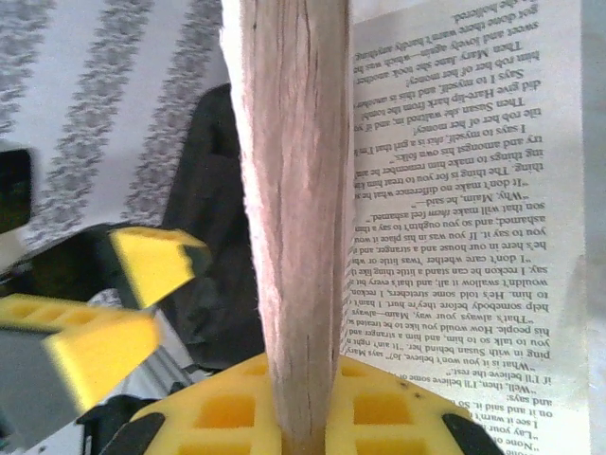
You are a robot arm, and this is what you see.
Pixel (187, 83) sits 76 cm from the camera.
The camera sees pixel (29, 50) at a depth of 59 cm.
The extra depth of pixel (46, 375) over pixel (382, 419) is 7 cm.
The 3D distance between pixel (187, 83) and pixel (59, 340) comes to 73 cm.
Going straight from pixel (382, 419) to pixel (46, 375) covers 13 cm.
